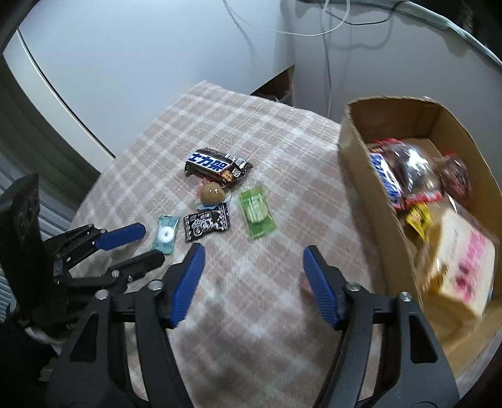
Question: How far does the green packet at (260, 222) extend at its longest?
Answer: 47 mm

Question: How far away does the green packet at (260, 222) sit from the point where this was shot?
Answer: 175 mm

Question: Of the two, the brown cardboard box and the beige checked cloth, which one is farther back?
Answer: The brown cardboard box

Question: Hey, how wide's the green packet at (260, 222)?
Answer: 22 mm

